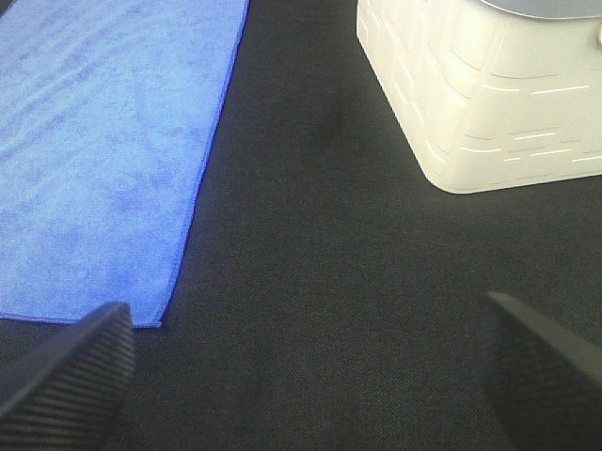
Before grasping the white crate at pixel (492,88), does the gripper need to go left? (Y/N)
N.

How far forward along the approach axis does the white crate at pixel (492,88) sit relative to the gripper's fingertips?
Approx. 235 mm.

